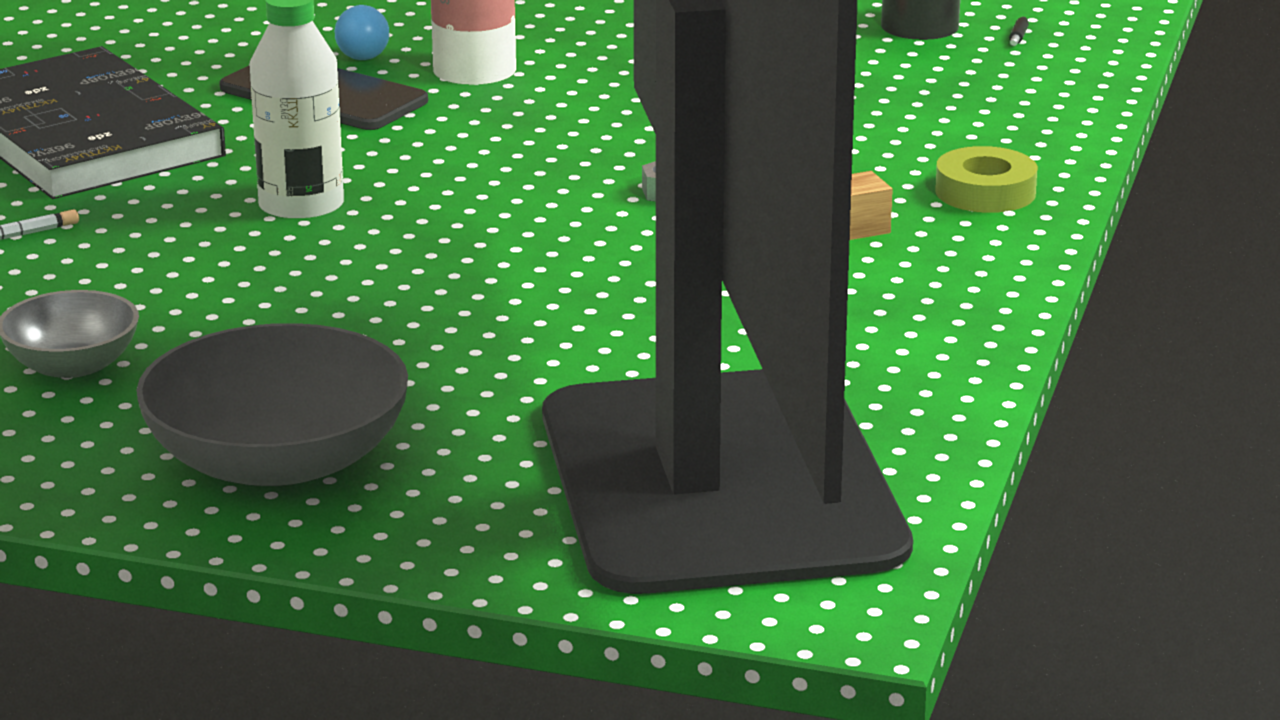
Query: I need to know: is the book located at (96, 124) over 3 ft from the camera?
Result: yes
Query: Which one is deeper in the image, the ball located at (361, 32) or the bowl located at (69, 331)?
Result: the ball
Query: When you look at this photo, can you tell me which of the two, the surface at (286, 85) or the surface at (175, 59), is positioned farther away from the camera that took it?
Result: the surface at (175, 59)
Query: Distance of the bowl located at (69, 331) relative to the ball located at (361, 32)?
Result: 1.5 ft
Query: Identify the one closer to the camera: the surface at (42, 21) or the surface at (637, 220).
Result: the surface at (637, 220)
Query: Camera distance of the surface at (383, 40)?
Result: 7.1 ft
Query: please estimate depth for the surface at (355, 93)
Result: 6.8 ft
